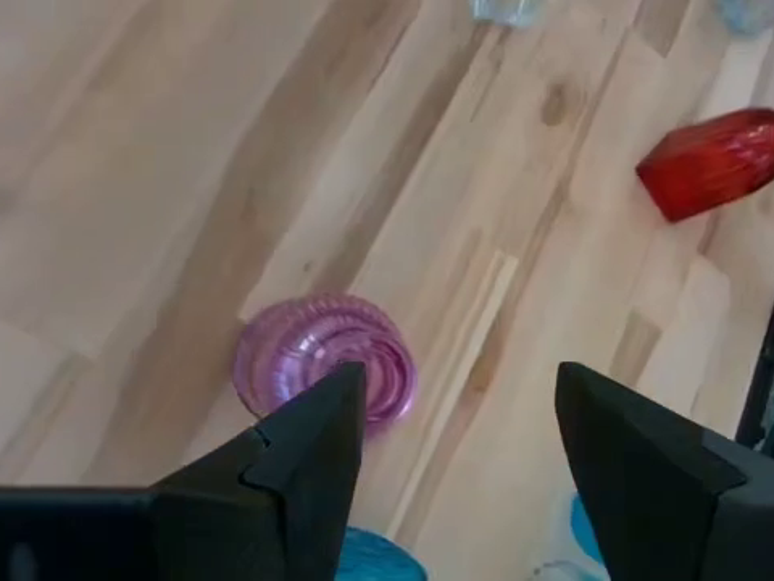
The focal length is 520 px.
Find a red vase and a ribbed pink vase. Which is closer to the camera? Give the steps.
Red vase: at (713, 162), depth ≈ 33.9 cm
Ribbed pink vase: at (308, 338), depth ≈ 21.2 cm
Compare the depths: 21.2 < 33.9
Closer to the camera: ribbed pink vase
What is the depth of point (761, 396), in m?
0.409
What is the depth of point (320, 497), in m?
0.073
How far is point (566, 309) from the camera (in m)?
0.346
